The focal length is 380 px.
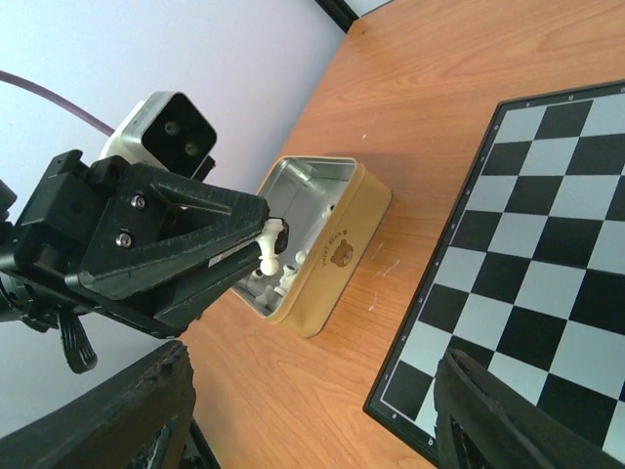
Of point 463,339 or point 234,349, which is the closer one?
point 463,339

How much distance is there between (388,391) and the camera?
276mm

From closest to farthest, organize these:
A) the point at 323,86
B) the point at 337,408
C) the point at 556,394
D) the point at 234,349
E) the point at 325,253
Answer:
1. the point at 556,394
2. the point at 337,408
3. the point at 325,253
4. the point at 234,349
5. the point at 323,86

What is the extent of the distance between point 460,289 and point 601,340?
0.089 meters

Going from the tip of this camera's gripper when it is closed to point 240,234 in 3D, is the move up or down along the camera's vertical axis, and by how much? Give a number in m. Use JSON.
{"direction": "up", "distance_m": 0.032}

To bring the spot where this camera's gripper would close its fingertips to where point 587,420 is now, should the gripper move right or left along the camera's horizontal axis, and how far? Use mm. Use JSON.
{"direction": "right", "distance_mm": 135}

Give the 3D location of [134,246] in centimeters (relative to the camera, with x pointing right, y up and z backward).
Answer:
(-8.1, -0.6, -17.3)

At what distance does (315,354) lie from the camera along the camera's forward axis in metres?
0.373

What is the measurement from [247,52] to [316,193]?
0.345m

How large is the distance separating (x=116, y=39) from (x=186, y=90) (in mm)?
121

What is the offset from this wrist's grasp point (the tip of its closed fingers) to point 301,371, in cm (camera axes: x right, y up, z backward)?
(-1.2, -10.4, -28.0)

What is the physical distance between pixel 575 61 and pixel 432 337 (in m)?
0.258

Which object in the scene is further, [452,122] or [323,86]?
[323,86]

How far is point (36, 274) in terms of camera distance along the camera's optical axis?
6.36 inches

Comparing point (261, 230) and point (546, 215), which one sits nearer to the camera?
point (261, 230)

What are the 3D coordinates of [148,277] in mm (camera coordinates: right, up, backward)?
(-70, -19, -163)

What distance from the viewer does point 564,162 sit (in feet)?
0.855

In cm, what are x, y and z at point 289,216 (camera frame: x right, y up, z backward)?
(-3.1, 2.2, -53.0)

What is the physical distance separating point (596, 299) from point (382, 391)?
0.494 ft

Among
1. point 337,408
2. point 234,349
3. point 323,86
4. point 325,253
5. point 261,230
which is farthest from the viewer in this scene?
point 323,86

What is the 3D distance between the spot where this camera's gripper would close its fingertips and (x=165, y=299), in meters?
0.121

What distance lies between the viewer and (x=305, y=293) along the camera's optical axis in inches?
14.30

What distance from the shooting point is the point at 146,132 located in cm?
21.0

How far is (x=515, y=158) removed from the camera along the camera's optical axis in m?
0.292

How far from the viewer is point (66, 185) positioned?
172mm

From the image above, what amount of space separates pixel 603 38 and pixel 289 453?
436 mm

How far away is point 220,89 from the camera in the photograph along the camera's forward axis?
671 millimetres
